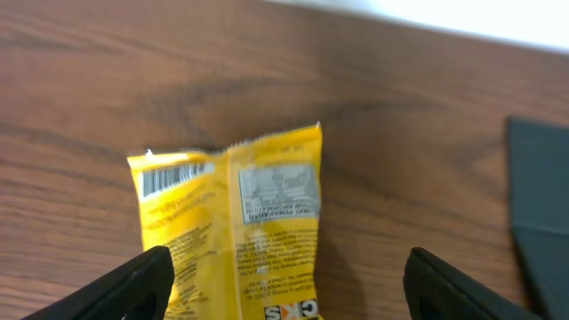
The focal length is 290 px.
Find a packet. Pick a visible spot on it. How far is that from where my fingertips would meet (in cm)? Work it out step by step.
Where the fingertips would meet: pixel (284, 262), depth ≈ 9.5 cm
Packet: pixel (229, 201), depth ≈ 13.7 cm
Ahead = object depth - fingertip depth = 13.7 - 9.5 = 4.2 cm
Right of the fingertips ≈ -2.6 cm
Down from the fingertips ≈ -1.4 cm
Distance = √(ahead² + right² + down²) = √(4.2² + (-2.6)² + (-1.4)²) = 5.1 cm
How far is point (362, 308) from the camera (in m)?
0.166
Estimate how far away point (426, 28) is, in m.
0.218
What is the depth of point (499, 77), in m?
0.213
